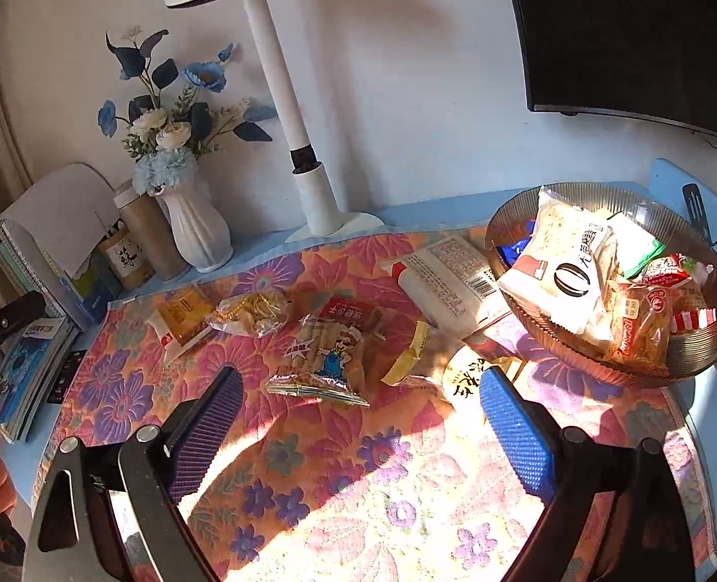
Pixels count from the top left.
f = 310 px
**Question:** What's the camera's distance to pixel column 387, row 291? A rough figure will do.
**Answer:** 35 cm

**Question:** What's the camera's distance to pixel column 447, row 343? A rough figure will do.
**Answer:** 24 cm

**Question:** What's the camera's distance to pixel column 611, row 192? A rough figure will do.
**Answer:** 27 cm

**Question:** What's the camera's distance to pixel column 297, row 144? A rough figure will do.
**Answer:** 38 cm

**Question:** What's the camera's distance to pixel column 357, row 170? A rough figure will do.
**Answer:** 47 cm

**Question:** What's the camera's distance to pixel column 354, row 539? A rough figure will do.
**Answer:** 16 cm

